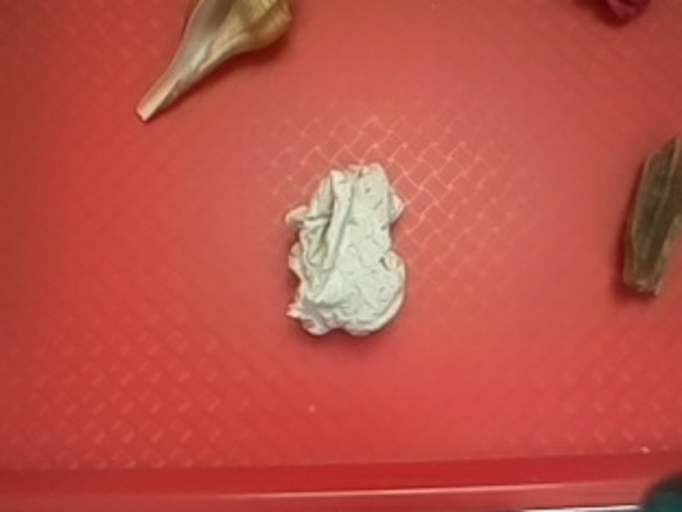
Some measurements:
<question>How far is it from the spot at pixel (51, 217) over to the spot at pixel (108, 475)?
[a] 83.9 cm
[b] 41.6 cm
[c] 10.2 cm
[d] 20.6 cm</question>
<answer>[c] 10.2 cm</answer>
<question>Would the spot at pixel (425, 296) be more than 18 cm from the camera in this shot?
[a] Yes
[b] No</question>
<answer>[a] Yes</answer>
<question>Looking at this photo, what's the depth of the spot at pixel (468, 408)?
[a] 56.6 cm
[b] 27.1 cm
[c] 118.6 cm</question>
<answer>[b] 27.1 cm</answer>
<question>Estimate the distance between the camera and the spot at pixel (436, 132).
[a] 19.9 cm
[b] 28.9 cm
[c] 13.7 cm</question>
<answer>[b] 28.9 cm</answer>
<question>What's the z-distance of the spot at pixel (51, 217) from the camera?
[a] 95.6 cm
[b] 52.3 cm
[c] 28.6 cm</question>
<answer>[c] 28.6 cm</answer>
